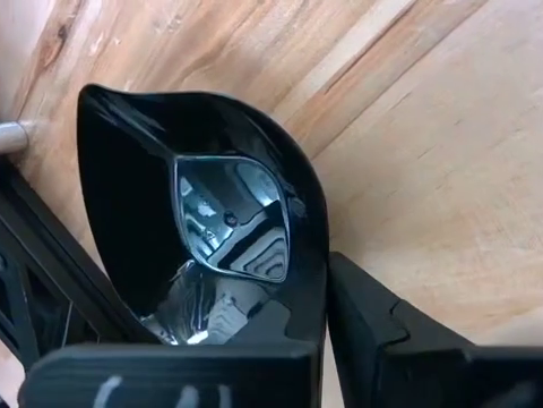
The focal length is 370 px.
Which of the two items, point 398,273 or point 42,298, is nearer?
point 398,273

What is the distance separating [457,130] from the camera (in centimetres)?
9.3

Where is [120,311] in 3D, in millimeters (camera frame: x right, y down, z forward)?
(-66, 47, 165)

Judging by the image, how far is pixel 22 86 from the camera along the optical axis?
0.147m

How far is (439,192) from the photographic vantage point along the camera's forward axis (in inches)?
3.92

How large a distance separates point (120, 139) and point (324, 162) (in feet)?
0.210

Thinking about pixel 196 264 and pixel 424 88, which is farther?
pixel 196 264

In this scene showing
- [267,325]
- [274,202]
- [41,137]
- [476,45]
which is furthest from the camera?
[41,137]

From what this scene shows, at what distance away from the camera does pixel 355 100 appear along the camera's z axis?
10.0cm

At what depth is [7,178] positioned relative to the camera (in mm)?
162

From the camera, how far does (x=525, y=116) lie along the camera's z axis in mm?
86

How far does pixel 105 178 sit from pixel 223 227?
1.66 inches

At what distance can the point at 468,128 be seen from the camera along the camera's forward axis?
91 mm

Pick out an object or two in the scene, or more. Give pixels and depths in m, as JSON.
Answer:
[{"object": "glossy black pointed plate", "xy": [197, 204], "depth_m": 0.119}]

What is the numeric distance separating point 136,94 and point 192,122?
18mm

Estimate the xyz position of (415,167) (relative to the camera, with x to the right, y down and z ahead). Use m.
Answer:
(0.040, -0.010, 0.100)

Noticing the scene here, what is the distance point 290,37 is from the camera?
0.102 metres

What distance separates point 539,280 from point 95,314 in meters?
0.165
